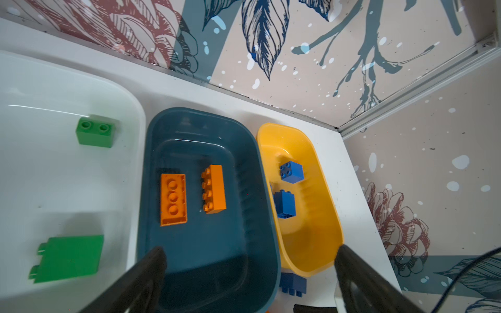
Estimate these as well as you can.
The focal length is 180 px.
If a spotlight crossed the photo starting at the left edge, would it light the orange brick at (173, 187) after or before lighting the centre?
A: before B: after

A

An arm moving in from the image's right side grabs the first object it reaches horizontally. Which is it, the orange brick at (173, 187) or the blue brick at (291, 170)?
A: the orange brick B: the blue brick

B

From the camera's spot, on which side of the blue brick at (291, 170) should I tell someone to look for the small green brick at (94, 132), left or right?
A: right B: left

B

